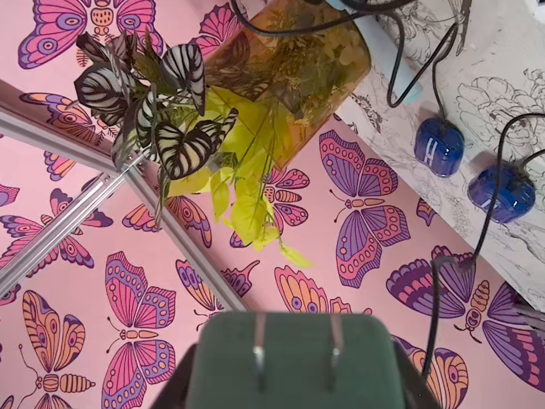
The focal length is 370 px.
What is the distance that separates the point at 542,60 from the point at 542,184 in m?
0.15

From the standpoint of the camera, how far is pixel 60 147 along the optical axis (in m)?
0.63

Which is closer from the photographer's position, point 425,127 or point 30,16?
point 425,127

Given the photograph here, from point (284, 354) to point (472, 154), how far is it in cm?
41.0

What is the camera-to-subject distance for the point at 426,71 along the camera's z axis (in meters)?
0.36

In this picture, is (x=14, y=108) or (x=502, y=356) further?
(x=502, y=356)

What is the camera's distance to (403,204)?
2.517 feet

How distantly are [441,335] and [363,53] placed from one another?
21.56 inches

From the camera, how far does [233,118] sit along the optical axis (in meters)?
0.34

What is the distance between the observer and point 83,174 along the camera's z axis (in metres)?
0.80

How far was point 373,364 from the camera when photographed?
7.4cm

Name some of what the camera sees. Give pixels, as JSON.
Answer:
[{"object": "black cable", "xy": [433, 321]}]

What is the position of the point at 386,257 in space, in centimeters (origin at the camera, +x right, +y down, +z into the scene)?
(23.0, 9.5, 76.2)

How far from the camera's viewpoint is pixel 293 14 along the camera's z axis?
407 mm

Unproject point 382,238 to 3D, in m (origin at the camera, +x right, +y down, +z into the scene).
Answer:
(0.225, 0.060, 0.768)

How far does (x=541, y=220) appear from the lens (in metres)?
0.40

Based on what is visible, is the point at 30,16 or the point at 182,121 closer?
the point at 182,121

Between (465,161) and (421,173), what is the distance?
0.14 meters
